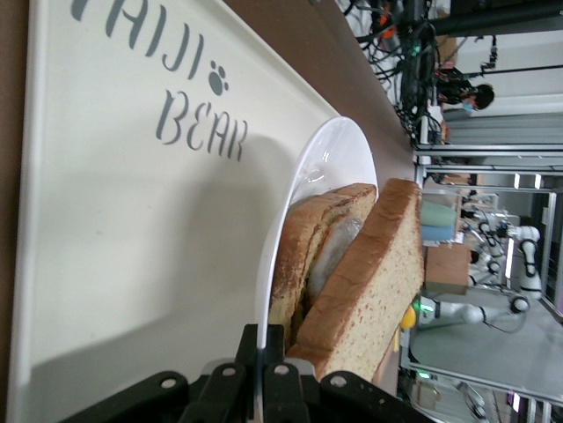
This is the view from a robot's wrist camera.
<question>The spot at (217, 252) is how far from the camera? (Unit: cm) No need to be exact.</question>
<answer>Approximately 22 centimetres.</answer>
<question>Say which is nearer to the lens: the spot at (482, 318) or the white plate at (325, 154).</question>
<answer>Should be the white plate at (325, 154).</answer>
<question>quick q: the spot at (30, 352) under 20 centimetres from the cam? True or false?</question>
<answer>True.</answer>
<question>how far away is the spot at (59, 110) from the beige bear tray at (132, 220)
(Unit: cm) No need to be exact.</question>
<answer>I'd say 6 centimetres.</answer>
